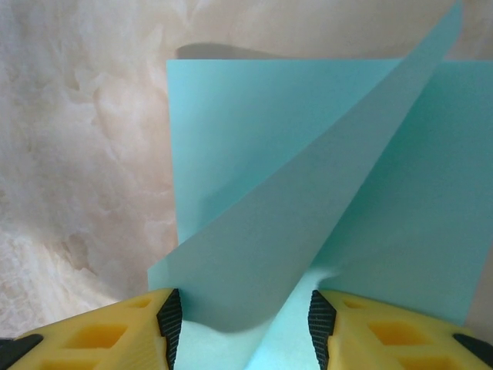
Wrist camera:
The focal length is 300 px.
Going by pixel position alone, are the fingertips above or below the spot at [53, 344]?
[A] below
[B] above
B

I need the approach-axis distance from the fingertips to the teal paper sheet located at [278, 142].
0.6 inches.

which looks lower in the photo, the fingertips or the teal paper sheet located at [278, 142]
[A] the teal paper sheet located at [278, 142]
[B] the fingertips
B

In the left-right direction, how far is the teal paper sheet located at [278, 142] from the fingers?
Right by 0.3 inches.

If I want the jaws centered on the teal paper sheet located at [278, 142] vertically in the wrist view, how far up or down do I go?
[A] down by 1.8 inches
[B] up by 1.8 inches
B

